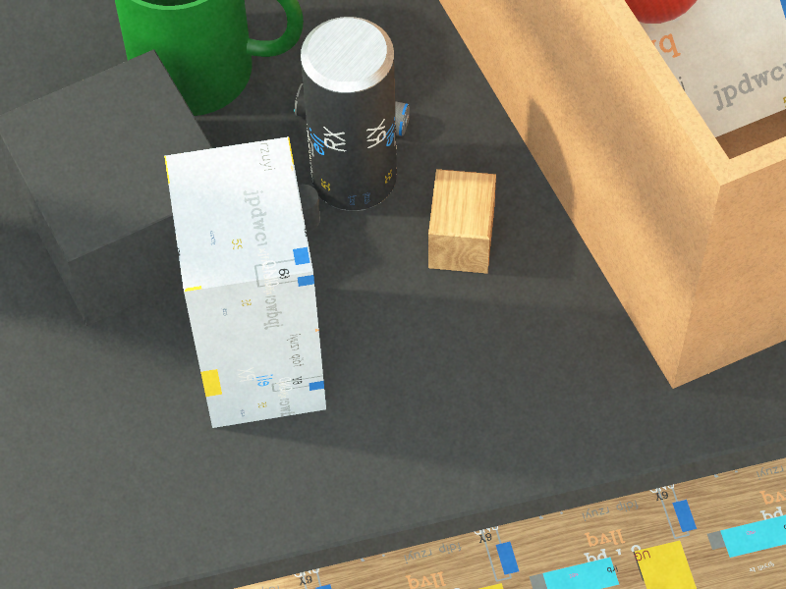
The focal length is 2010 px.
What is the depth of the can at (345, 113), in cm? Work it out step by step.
Physical size ≈ 5.1 cm
Edge pixels: (306, 116), (394, 111)
Size in pixels = √((394 − 306)² + (116 − 111)²) = 88 px
Distance from the camera = focal length × physical size ÷ size in pixels = 2010 × 5.1 ÷ 88 = 116.5 cm
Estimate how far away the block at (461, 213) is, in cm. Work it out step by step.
Physical size ≈ 6.0 cm
Edge pixels: (456, 270), (465, 171)
Size in pixels = √((465 − 456)² + (270 − 171)²) = 99 px
Distance from the camera = focal length × physical size ÷ size in pixels = 2010 × 6.0 ÷ 99 = 121.8 cm
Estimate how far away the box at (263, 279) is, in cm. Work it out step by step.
Physical size ≈ 6.7 cm
Edge pixels: (184, 292), (313, 272)
Size in pixels = √((313 − 184)² + (292 − 272)²) = 131 px
Distance from the camera = focal length × physical size ÷ size in pixels = 2010 × 6.7 ÷ 131 = 102.8 cm
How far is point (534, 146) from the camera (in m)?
1.25
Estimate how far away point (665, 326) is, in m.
1.15
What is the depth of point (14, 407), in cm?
118.0
